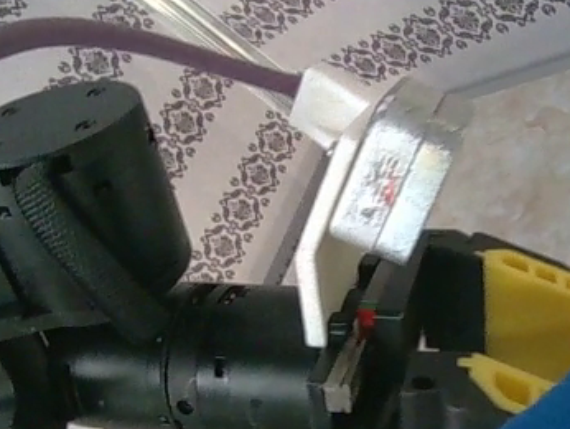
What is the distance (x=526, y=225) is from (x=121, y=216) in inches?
17.88

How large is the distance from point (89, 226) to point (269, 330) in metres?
0.063

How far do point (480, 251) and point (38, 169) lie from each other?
147 mm

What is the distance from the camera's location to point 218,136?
92.7 centimetres

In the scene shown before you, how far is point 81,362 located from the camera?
223 millimetres

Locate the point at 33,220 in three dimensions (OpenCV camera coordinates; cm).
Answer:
(-6.8, 0.2, 18.1)

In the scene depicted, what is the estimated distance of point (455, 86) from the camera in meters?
0.801

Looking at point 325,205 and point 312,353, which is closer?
point 325,205

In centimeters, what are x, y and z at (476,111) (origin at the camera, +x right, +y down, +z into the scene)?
(21.5, -11.5, 71.6)

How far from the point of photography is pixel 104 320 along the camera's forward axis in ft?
0.666

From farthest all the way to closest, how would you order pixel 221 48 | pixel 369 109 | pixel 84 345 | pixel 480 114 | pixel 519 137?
pixel 221 48
pixel 480 114
pixel 519 137
pixel 84 345
pixel 369 109

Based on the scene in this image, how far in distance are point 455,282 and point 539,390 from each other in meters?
0.072

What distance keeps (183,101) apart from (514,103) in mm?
448

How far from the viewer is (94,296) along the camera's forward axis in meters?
0.194

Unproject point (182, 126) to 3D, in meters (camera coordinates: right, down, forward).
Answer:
(-0.139, -0.120, 0.901)

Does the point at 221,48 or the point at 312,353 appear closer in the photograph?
the point at 312,353

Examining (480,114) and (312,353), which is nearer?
(312,353)

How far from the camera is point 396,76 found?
0.845 m

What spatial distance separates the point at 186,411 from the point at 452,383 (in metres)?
0.093

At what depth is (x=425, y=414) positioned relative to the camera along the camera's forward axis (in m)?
0.157

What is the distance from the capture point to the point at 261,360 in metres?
0.202

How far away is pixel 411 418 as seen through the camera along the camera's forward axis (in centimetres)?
15.8

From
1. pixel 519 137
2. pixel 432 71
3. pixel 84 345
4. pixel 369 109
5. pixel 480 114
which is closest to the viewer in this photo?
pixel 369 109
